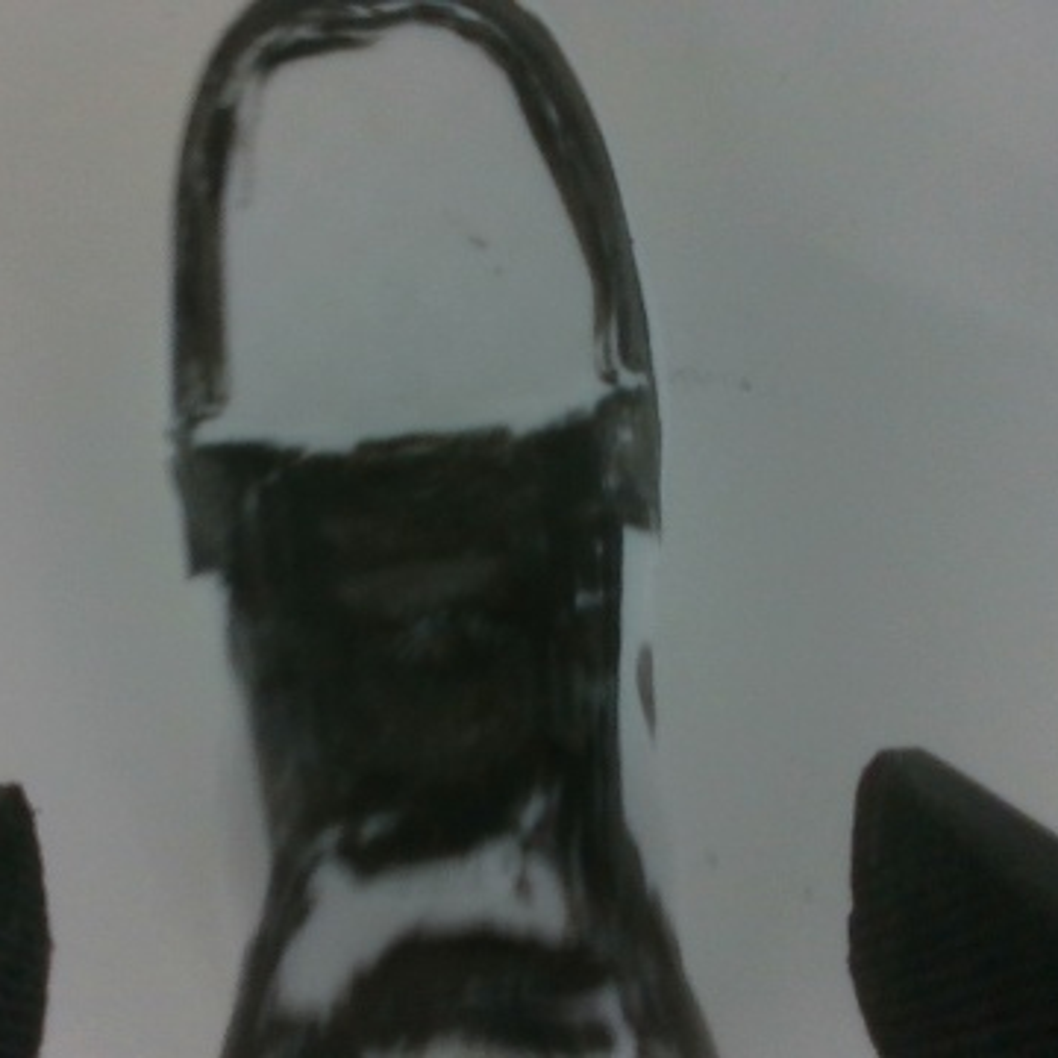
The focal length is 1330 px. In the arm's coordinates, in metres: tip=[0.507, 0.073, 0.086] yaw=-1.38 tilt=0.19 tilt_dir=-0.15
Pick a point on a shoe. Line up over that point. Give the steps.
Shoe: at (415, 559)
Spot straight below the gripper: (449, 836)
Offset right in the image ≈ -0.002 m
Offset up in the image ≈ 0.026 m
Image right, in the arm's axes = (cos(yaw), sin(yaw)) = (cos(-1.38), sin(-1.38)) = (0.190, -0.982)
Image up, in the arm's axes = (-sin(yaw), cos(yaw)) = (0.982, 0.190)
Move = offset right × image right + offset up × image up = -0.002 × (0.190, -0.982) + 0.026 × (0.982, 0.190) = (0.025, 0.007) m
Goal = tip + move = (0.507, 0.073) + (0.025, 0.007) = (0.532, 0.080) m
Distance to move = √(0.025² + 0.007²) = 0.026 m
Lined up before the move (within 0.02 m)? 0.026 ≥ 0.02, so no
